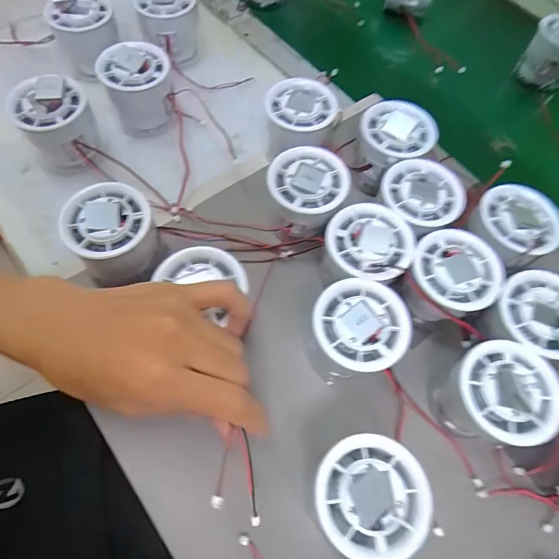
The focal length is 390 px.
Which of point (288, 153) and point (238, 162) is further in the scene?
point (238, 162)

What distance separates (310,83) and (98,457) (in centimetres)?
40.9

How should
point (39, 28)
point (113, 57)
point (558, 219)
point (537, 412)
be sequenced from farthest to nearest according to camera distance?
1. point (39, 28)
2. point (113, 57)
3. point (558, 219)
4. point (537, 412)

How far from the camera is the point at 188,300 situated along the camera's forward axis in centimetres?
21.2

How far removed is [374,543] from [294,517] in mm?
61

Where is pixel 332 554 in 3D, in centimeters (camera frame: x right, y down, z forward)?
(3.1, 16.0, 23.0)

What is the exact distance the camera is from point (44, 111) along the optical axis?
0.291m

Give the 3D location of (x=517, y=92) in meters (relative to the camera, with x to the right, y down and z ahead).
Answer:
(0.289, -0.228, 0.480)

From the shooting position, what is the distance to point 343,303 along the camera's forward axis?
24.2cm

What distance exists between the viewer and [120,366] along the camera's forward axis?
7.11 inches

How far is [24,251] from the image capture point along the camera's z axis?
31.4 cm

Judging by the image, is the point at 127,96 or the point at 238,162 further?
the point at 238,162

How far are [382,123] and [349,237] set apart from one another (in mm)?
109

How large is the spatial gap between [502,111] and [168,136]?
41.8 cm

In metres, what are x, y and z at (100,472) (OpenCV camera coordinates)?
(-0.182, 0.196, 0.401)

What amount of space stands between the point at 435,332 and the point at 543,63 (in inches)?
13.76

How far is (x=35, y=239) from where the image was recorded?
312 mm

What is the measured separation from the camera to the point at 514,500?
0.253 m

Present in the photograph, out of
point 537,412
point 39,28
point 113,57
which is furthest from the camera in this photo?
point 39,28

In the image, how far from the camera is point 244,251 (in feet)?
1.007

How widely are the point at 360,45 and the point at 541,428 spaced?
1.744 feet

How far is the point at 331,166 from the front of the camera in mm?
284
